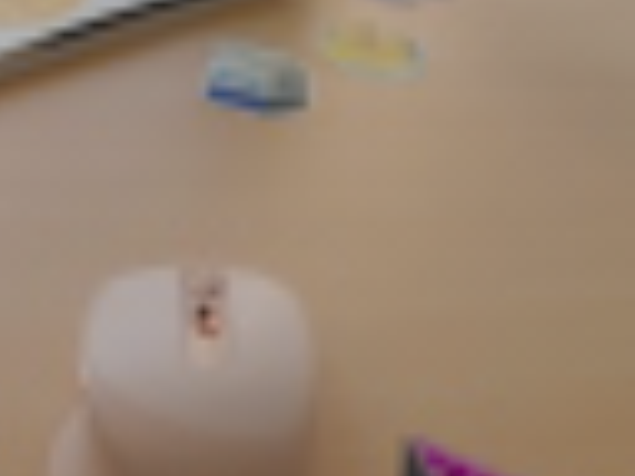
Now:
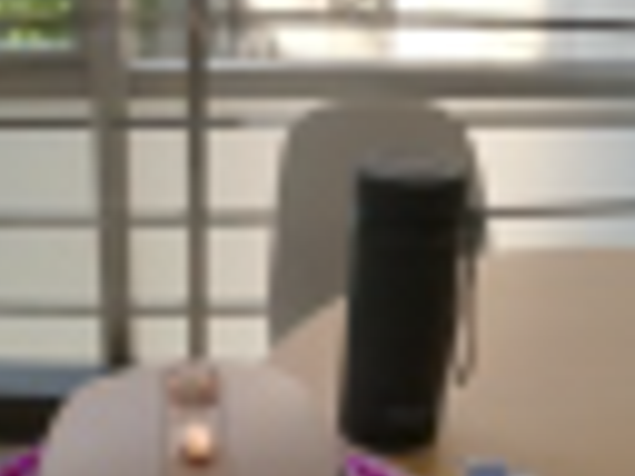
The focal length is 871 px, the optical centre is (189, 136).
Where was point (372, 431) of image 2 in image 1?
out of view
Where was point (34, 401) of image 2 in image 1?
out of view
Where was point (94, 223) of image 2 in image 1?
out of view
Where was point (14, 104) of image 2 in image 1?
out of view
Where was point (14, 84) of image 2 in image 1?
out of view
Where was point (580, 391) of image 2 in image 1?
out of view
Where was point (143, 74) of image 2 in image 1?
out of view
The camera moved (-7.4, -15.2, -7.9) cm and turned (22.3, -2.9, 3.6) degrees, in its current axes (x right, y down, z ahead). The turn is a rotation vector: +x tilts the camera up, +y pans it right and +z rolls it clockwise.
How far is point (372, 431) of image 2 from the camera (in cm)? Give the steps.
Match in image 1: out of view, so can't triangulate
Estimated depth: about 60.5 cm
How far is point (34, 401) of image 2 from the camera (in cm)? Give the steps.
Match in image 1: out of view, so can't triangulate
Estimated depth: about 183.3 cm
